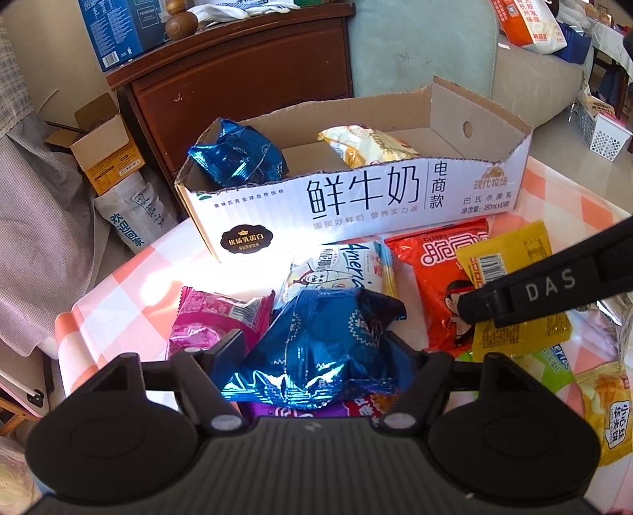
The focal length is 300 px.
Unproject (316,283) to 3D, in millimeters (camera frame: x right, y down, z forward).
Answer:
(2, 11, 201)

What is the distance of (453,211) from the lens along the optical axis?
0.23m

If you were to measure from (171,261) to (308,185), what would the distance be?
6.27 inches

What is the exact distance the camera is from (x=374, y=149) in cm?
24.1

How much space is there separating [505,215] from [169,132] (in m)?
0.50

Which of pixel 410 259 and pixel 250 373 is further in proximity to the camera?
pixel 410 259

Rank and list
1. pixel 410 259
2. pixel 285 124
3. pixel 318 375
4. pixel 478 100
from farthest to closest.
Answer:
pixel 285 124 → pixel 478 100 → pixel 410 259 → pixel 318 375

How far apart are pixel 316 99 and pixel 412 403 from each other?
0.62m

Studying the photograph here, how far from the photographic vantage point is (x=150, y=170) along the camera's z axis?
572 millimetres

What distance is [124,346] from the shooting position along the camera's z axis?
20.8 centimetres

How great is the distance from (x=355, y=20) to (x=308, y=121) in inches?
14.11

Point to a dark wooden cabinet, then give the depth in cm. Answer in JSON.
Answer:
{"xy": [237, 79], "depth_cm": 42.9}

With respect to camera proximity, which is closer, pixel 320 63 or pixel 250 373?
pixel 250 373

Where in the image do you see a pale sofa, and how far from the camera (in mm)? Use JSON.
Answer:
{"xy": [534, 79], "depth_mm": 502}

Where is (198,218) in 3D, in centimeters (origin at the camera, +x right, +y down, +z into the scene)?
(-8.6, -3.5, 20.7)

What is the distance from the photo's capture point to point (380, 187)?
20.3 cm

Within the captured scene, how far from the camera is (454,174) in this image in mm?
200

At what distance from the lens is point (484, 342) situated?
0.14 m

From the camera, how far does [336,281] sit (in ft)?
0.65
